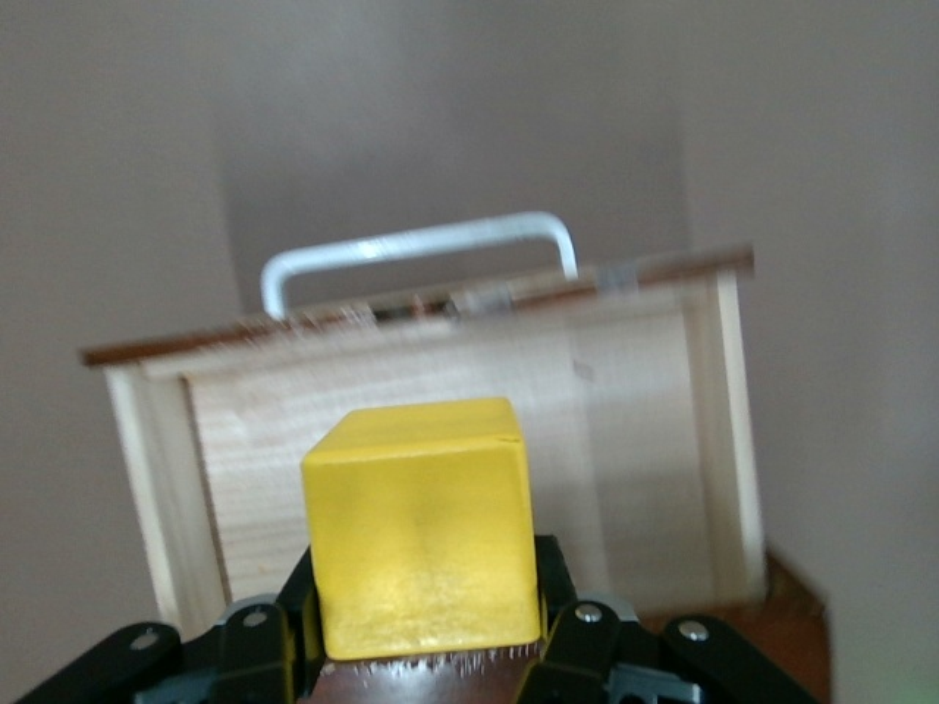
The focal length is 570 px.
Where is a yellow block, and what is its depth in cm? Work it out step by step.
Location: (418, 499)
Opposite edges: (312, 539), (531, 519)
Size in the image = √((531 - 312)² + (539 - 519)²) = 220 px
Actual size ≈ 5.0 cm
Depth = focal length · actual size / size in the image = 570 · 5.0 / 220 = 13.0 cm
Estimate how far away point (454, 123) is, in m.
0.422
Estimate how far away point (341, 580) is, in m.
0.128
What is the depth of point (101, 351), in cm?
26.9
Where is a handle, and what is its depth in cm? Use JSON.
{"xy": [523, 226], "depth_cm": 29.3}
